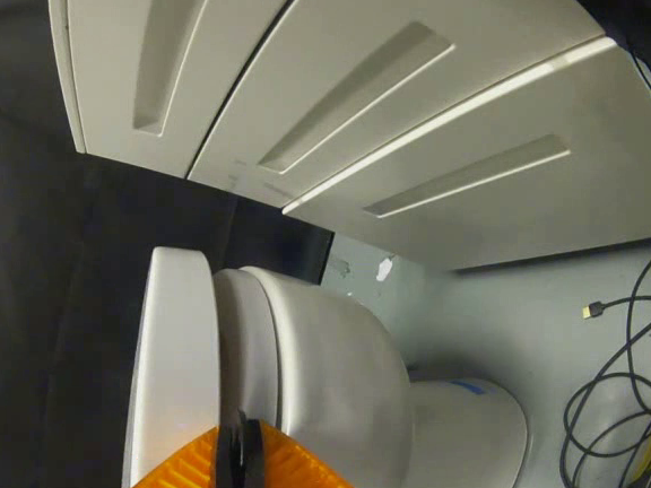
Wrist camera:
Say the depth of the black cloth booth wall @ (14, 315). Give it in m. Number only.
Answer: 0.664
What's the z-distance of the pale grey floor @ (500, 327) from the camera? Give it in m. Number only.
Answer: 0.414
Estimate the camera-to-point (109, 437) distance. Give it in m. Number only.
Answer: 0.786
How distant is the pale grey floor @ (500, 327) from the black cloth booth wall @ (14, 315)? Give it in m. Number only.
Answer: 1.020
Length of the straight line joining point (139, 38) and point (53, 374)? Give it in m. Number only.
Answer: 0.970
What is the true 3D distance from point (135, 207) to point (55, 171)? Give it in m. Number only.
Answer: 0.244
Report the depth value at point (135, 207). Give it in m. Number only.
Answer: 0.849
